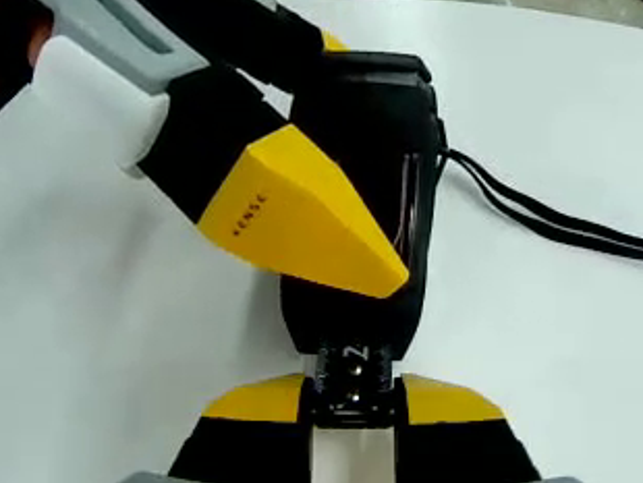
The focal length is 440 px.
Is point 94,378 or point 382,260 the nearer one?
point 382,260

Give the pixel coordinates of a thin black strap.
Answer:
[569, 220]

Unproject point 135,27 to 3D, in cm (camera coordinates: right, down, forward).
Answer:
(-4.5, -4.8, 8.7)

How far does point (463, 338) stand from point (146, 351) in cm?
12.0

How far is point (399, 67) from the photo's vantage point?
123 mm

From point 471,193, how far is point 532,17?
30.2 centimetres

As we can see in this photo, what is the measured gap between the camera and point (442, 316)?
0.164 m

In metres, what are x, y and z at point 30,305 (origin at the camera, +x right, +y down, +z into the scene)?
(-0.134, 0.035, 0.169)

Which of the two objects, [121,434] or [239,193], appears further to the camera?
[121,434]

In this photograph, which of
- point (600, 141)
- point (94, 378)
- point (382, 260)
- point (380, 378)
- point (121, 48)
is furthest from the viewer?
point (600, 141)

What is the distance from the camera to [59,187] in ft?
0.731

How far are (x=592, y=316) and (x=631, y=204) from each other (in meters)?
0.086

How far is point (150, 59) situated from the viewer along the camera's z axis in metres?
0.082

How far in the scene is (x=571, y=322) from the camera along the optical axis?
15.6cm

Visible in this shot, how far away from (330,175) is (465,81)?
231 mm

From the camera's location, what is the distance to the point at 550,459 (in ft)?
0.399

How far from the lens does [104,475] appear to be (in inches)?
4.88

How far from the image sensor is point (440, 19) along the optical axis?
1.193 ft
